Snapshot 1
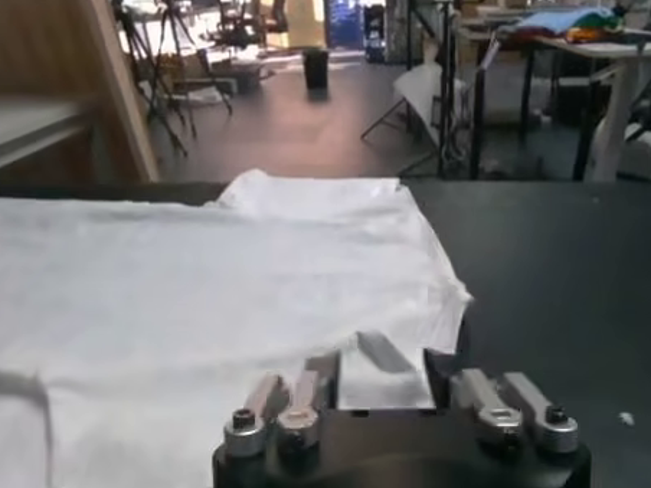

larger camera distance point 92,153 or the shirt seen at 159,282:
Point 92,153.
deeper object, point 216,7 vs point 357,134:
Point 216,7.
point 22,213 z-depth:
52 centimeters.
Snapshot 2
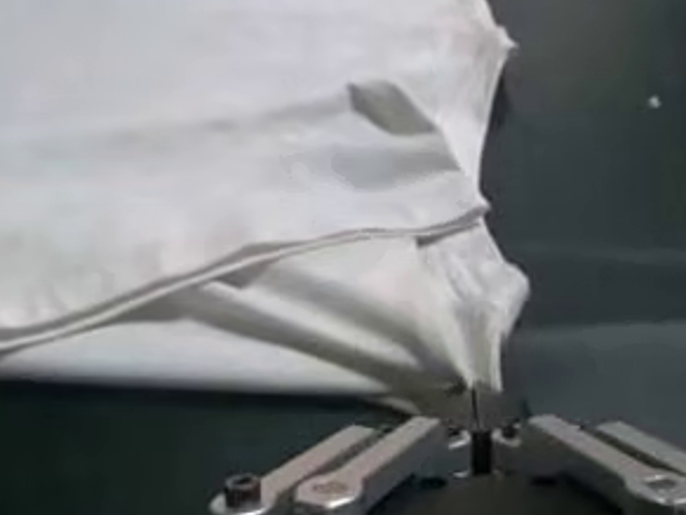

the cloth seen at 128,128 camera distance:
33 centimeters.
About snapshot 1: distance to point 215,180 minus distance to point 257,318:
259 centimeters.
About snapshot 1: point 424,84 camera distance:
312 centimeters.
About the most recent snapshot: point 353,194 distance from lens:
29 centimeters.
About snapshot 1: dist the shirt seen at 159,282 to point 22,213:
24 centimeters.
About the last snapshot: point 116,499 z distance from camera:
22 centimeters.
